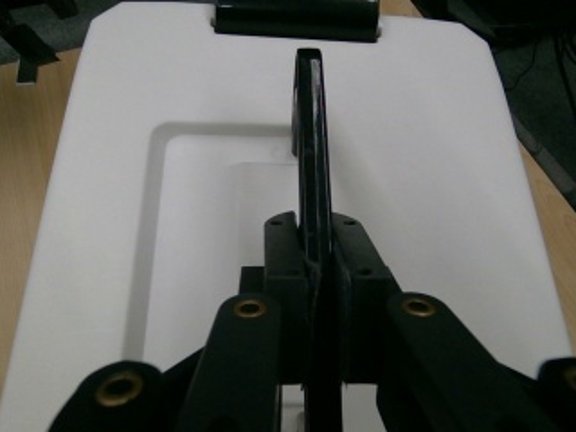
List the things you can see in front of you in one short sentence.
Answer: I can see my black gripper, a thin black object, a white board with a recessed panel and a black piece at its top edge, and a wooden surface.
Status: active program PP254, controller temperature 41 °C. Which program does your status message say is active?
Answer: PP254
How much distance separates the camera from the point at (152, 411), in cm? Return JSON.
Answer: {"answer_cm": 5.0}
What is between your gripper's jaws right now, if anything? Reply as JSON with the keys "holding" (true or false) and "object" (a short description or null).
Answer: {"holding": true, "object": "thin flat black object held on edge"}
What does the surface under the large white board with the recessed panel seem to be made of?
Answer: Light brown wood
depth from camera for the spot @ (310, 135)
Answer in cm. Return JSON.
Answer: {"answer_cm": 10.1}
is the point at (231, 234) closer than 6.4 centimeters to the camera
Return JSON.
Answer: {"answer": false}
